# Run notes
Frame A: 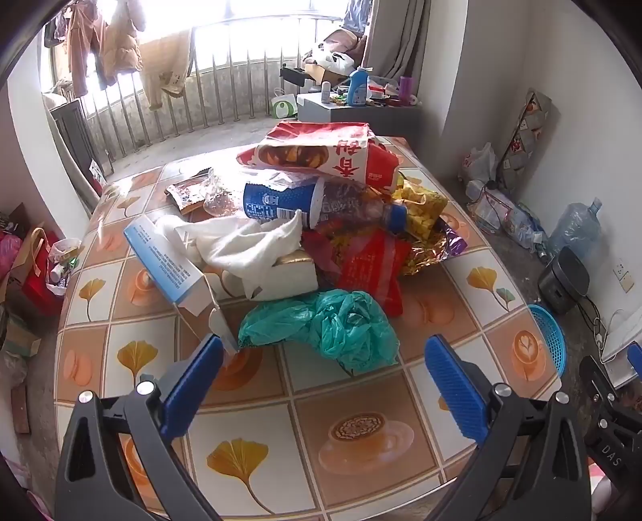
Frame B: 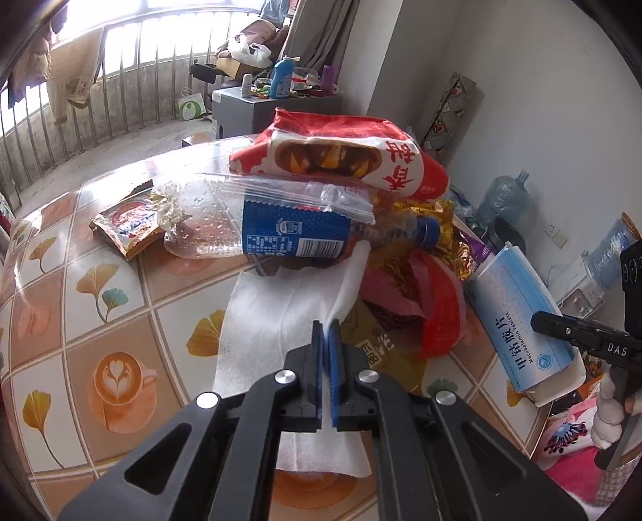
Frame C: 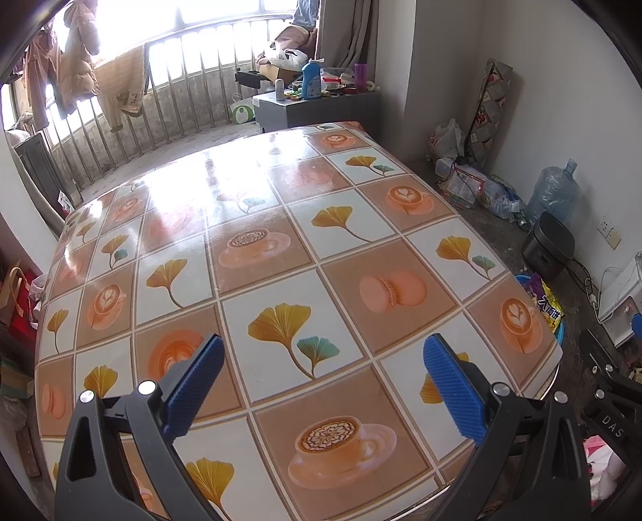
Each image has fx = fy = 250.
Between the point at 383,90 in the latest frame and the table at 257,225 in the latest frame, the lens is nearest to the table at 257,225 in the latest frame.
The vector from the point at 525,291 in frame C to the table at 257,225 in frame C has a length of 12.6 inches.
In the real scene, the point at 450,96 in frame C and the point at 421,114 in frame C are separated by 10.6 inches, point to point.
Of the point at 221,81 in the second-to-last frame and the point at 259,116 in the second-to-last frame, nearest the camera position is the point at 259,116 in the second-to-last frame.
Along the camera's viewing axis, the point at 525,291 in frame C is 8.2 inches out.
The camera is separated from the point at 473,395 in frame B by 6.5 inches.
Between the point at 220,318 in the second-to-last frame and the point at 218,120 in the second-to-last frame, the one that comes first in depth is the point at 220,318 in the second-to-last frame.
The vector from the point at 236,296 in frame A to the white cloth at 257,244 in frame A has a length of 3.3 inches.
